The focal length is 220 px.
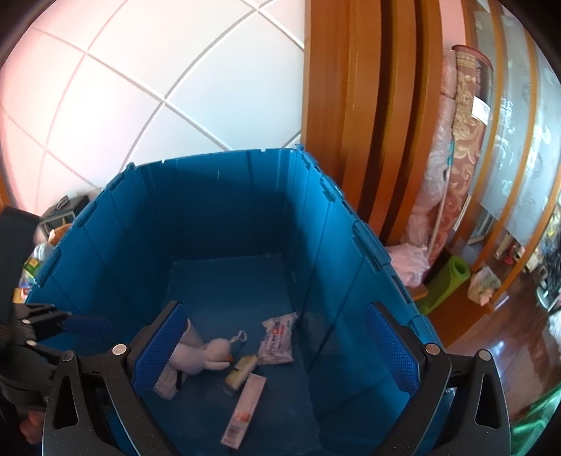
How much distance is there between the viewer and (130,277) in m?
0.349

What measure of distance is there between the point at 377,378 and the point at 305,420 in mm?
230

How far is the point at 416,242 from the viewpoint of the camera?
840 mm

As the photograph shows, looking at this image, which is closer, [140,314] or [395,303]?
[395,303]

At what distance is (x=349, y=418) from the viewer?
179 millimetres

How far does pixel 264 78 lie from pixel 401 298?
2.216ft

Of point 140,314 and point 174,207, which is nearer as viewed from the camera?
point 140,314

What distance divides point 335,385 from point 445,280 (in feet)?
3.327

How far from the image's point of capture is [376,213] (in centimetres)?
74.4

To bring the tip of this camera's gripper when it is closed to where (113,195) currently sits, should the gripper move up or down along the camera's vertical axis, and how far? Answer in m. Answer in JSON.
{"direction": "up", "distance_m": 0.119}

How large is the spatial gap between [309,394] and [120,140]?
2.896ft

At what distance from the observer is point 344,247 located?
0.233m

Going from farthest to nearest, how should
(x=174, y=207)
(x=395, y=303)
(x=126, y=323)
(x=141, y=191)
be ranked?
(x=174, y=207) → (x=141, y=191) → (x=126, y=323) → (x=395, y=303)

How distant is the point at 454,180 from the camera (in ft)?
2.119

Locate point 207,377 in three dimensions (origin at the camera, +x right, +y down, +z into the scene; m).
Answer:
(-0.130, 0.261, 0.334)

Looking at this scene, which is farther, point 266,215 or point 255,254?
point 255,254

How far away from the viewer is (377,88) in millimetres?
453

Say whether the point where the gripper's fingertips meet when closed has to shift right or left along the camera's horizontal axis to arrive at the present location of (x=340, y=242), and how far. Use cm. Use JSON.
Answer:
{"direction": "right", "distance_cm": 7.3}

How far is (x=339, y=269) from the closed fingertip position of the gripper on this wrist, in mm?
137

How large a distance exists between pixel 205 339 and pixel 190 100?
657 mm

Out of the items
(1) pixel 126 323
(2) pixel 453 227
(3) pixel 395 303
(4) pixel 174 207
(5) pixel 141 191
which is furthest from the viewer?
(2) pixel 453 227

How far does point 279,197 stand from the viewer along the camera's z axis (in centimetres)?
51.1

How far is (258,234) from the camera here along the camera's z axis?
56.1 centimetres

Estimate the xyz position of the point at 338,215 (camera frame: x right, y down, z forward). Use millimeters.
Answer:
(73, -28, 248)

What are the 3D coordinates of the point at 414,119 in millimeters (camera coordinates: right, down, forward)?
(470, -410, 541)

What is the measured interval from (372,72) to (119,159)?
85.3 centimetres

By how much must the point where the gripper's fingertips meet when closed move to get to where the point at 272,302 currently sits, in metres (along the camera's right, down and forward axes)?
(-0.011, 0.107, 0.350)
